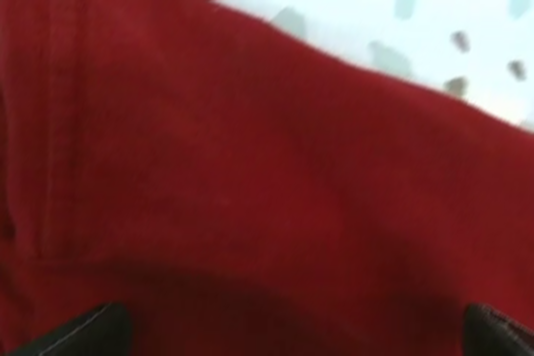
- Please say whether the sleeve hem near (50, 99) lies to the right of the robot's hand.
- no
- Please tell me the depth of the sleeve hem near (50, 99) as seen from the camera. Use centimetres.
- 13.2 cm
